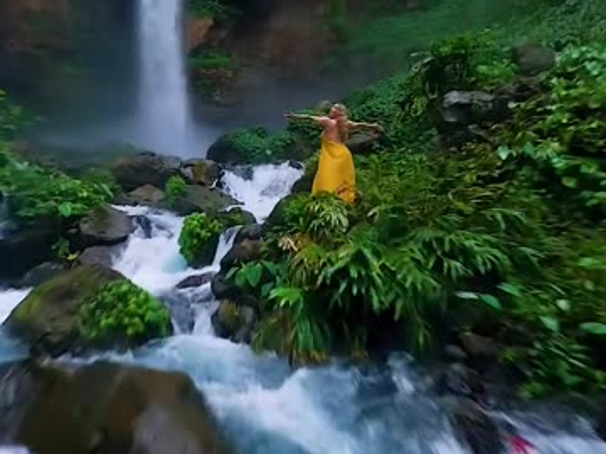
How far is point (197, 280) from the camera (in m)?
6.033
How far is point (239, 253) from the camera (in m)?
5.344
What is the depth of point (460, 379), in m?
3.643
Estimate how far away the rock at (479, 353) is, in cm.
369.4
